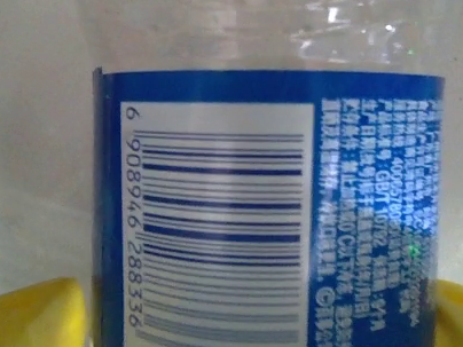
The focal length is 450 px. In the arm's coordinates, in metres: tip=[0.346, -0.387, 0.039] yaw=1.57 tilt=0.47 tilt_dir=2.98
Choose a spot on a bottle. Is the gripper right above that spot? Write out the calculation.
Bottle: pixel (267, 203)
Spot straight below the gripper: (239, 300)
Offset right in the picture ≈ 0.000 m
Offset up in the picture ≈ 0.026 m
Picture right, in the arm's axes = (cos(yaw), sin(yaw)) = (cos(1.57), sin(1.57)) = (0.001, 1.000)
Picture up, in the arm's axes = (-sin(yaw), cos(yaw)) = (-1.000, 0.001)
Move = offset right * picture right + offset up * picture up = 0.000 * (0.001, 1.000) + 0.026 * (-1.000, 0.001) = (-0.026, 0.000) m
New position = tip + move = (0.346, -0.387) + (-0.026, 0.000) = (0.320, -0.387) m
Distance to move = sqrt((-0.026)^2 + 0.000^2) = 0.026 m
Lined up (within 0.02 m)? 0.026 >= 0.02, so no
